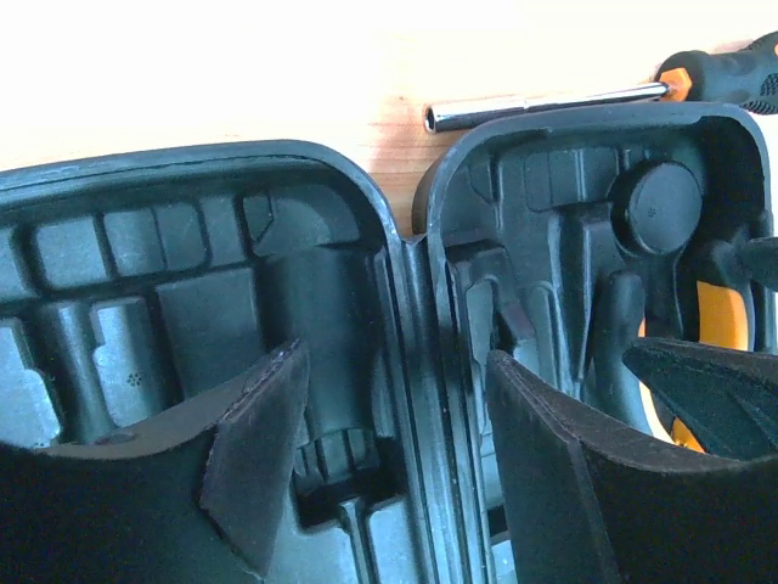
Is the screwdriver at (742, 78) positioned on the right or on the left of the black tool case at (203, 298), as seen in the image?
right
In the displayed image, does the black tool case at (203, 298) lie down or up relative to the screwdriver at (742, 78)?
down
